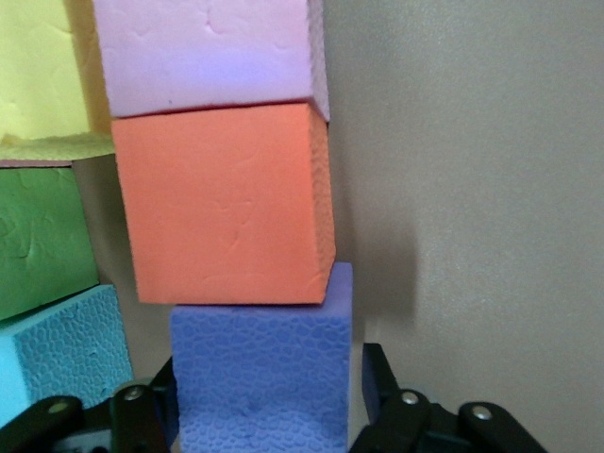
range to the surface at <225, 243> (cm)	11
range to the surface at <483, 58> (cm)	14
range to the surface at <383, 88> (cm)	15
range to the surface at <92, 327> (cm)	17
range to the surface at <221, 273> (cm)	11
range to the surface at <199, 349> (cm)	12
